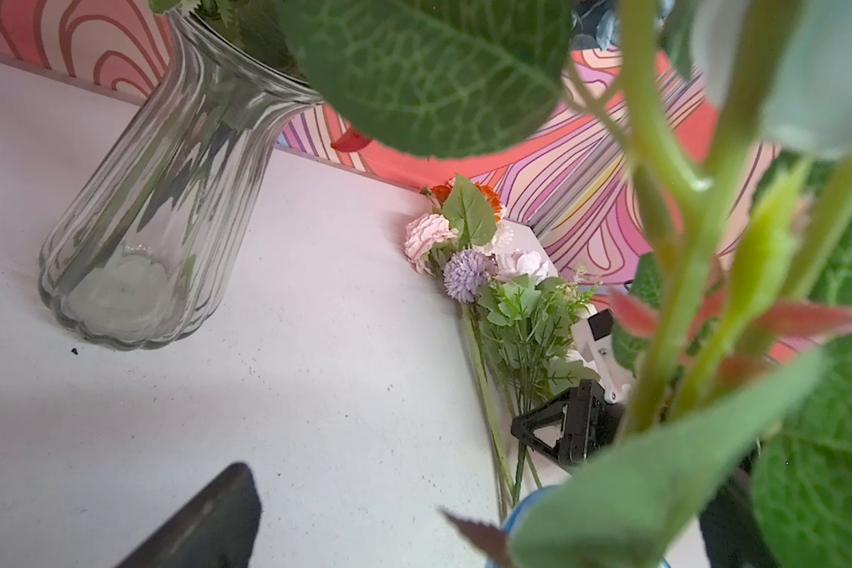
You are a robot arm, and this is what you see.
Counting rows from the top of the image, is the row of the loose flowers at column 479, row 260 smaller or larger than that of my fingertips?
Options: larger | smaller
smaller
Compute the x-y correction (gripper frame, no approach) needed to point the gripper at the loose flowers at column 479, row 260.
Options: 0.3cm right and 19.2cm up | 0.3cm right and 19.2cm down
0.3cm right and 19.2cm down
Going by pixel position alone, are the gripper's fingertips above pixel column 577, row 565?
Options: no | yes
yes
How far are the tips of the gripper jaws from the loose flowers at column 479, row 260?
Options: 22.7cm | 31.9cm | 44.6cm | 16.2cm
44.6cm
